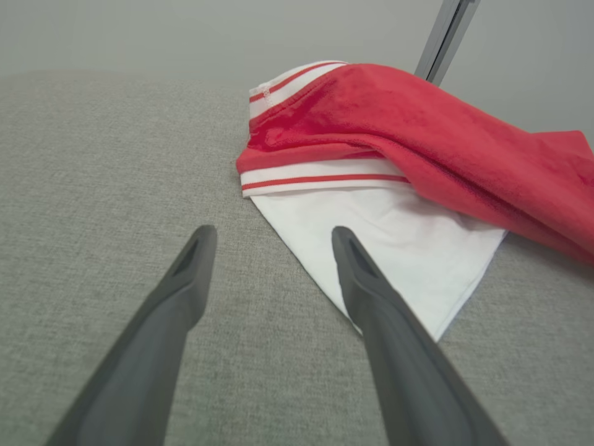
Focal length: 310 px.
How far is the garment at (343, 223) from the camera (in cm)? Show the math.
True span ≈ 14.6 cm
Edges: (253, 169), (467, 298)
Apparent span = √((467 − 253)² + (298 − 169)²) = 250 px
Distance from the camera = focal length × true span / apparent span = 310 × 14.6 / 250 = 18.1 cm
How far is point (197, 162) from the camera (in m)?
0.224
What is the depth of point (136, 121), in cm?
26.4
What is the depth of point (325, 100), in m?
0.206
